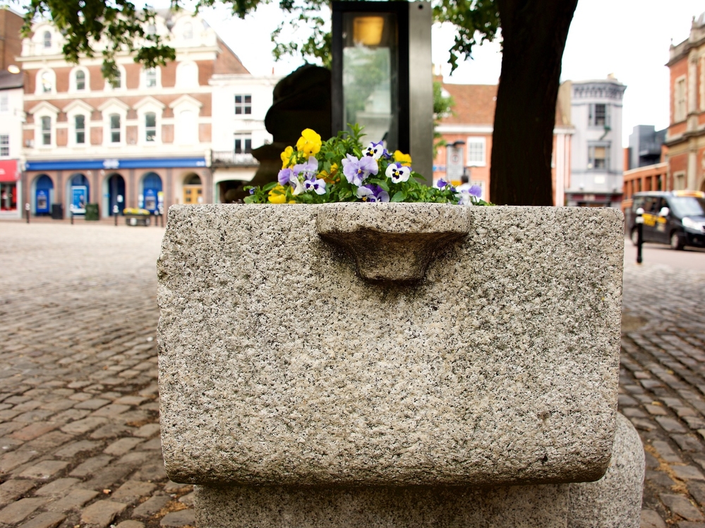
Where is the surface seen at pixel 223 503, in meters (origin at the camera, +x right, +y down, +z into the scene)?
(-0.33, 0.62, 1.55)

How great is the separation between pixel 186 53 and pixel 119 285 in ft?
108

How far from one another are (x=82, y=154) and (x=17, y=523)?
40125 millimetres

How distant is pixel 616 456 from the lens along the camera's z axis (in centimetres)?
164

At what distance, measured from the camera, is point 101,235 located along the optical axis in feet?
68.6

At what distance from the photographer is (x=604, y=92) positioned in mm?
39037

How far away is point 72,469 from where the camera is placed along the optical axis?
2.54 m

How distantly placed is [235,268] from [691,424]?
2816 millimetres

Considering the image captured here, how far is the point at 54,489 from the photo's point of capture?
7.72ft

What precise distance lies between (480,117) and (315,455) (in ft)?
133

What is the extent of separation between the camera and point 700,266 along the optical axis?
12.3 metres

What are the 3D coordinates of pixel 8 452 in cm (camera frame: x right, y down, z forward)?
(-153, 84, 270)

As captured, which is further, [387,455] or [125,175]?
[125,175]

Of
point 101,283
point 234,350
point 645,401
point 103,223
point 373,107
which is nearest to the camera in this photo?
point 234,350

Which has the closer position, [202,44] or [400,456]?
[400,456]

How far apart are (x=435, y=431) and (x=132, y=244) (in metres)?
17.1

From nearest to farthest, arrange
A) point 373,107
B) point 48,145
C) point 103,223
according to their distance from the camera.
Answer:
point 373,107
point 103,223
point 48,145

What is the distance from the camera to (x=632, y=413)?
10.7ft

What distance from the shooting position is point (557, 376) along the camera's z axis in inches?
52.7

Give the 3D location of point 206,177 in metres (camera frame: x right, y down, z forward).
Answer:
(-9.02, -5.37, 37.24)

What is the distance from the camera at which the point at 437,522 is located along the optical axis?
155cm

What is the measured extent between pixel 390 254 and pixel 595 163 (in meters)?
41.9
